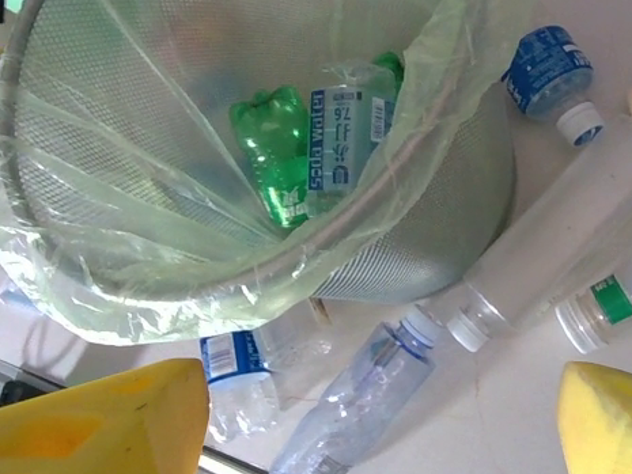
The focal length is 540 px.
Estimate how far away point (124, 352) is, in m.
0.564
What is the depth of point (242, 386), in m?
0.449
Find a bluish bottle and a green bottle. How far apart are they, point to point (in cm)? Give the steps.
Bluish bottle: at (548, 79), depth ≈ 40.3 cm
Green bottle: at (271, 124), depth ≈ 42.0 cm
Gap across the image ≈ 21.5 cm
Depth gap = 42.0 - 40.3 = 1.7 cm
Distance = √(gap across the image² + depth gap²) = √(21.5² + 1.7²) = 21.6 cm
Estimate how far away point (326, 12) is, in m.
0.421
